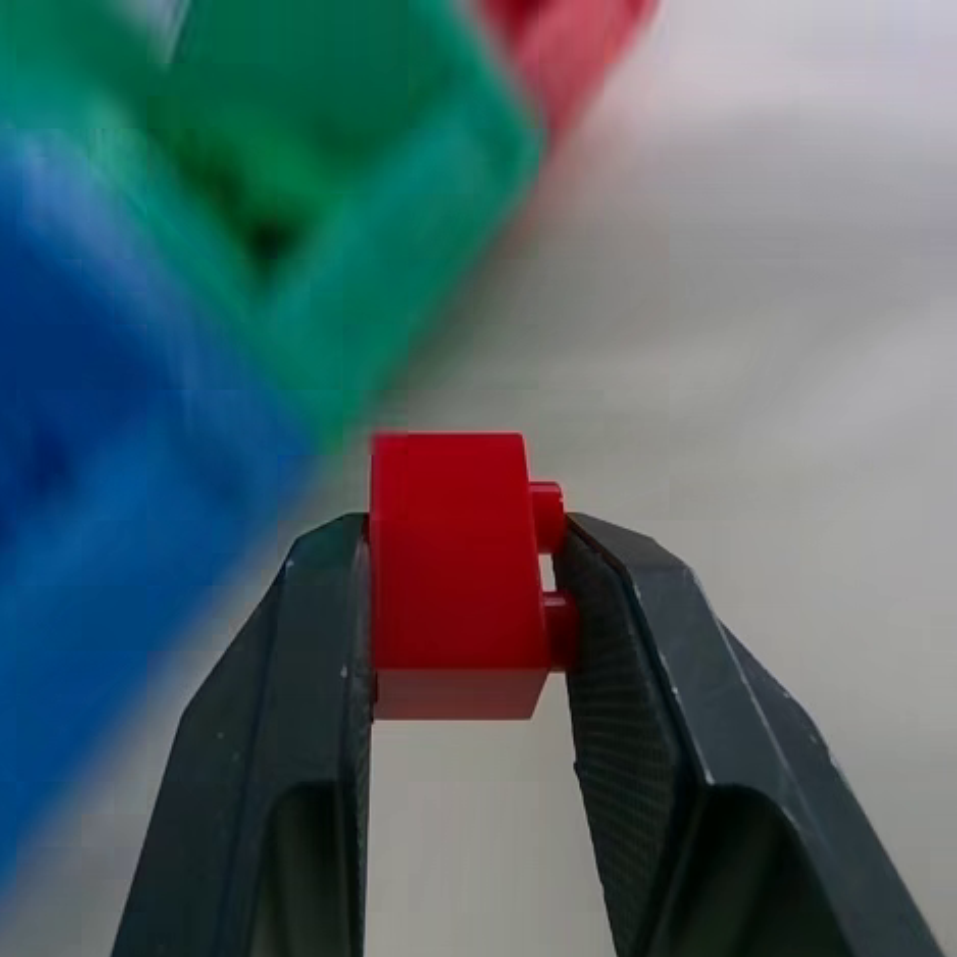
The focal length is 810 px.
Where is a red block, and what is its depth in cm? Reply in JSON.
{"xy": [451, 572], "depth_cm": 8.8}
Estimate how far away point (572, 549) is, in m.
0.089
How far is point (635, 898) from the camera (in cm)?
6.6
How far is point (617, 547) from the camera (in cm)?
8.2
